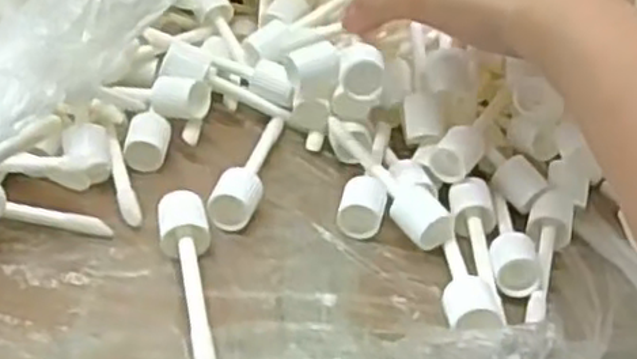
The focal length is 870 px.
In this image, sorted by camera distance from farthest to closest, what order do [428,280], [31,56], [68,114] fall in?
1. [68,114]
2. [428,280]
3. [31,56]

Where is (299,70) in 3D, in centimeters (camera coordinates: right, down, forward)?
(-0.8, -4.8, 38.7)

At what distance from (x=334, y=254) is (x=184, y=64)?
0.407 feet

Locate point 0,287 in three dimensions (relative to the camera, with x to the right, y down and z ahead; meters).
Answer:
(-0.115, 0.039, 0.319)

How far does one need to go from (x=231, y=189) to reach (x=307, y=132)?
0.07 meters

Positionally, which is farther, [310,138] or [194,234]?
[310,138]

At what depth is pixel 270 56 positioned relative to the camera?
42.7 centimetres

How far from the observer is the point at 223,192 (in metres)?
0.35

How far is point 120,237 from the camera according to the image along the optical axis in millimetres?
349

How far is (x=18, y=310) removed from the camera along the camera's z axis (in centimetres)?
31.0

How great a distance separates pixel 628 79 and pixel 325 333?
133 mm

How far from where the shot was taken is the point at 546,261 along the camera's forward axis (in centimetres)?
35.0

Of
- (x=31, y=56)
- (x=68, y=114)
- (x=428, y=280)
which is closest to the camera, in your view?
(x=31, y=56)

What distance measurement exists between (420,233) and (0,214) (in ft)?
0.53

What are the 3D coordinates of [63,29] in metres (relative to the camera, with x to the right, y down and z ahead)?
(-0.090, -0.053, 0.312)

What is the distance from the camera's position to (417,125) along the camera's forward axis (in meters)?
0.40

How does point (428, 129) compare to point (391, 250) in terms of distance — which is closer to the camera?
point (391, 250)

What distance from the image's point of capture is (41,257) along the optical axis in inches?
13.13

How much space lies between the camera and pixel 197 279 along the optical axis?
0.32 metres

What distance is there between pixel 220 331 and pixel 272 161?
116 millimetres

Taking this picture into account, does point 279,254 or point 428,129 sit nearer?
point 279,254

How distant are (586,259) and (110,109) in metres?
0.21

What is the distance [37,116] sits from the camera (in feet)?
1.01
